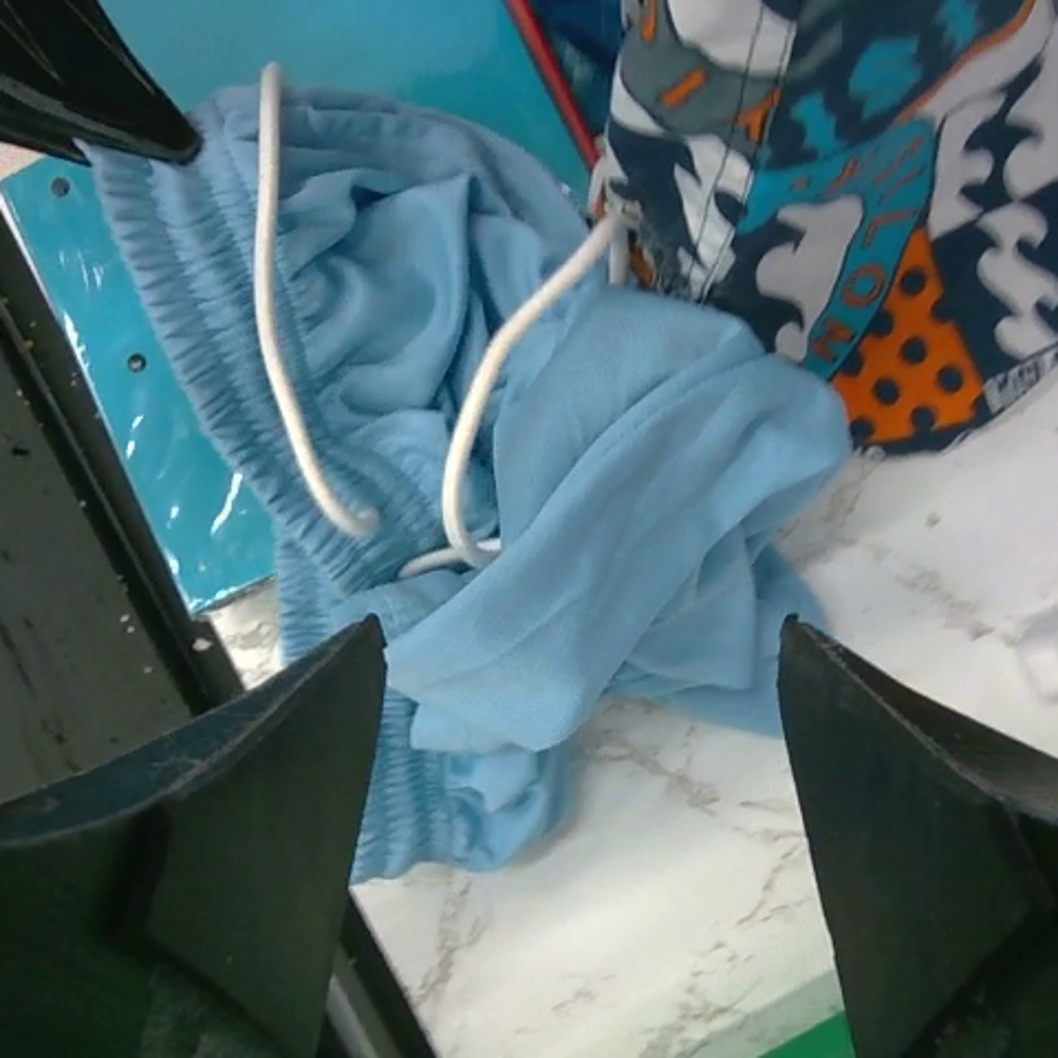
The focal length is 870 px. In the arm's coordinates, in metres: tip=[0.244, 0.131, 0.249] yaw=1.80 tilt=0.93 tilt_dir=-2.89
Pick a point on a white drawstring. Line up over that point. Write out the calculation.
White drawstring: at (607, 236)
Going straight down, the gripper lands at: (594, 622)
Offset right in the image ≈ 0.004 m
Offset up in the image ≈ 0.118 m
Image right, in the arm's axes = (cos(yaw), sin(yaw)) = (cos(1.80), sin(1.80)) = (-0.227, 0.974)
Image up, in the arm's axes = (-sin(yaw), cos(yaw)) = (-0.974, -0.227)
Move = offset right · image right + offset up · image up = 0.004 · (-0.227, 0.974) + 0.118 · (-0.974, -0.227) = (-0.116, -0.023) m
New position = tip + move = (0.244, 0.131) + (-0.116, -0.023) = (0.128, 0.108) m
Length of the move = √((-0.116)² + (-0.023)²) = 0.118 m
Lined up before moving (within 0.02 m)? 0.118 ≥ 0.02, so no
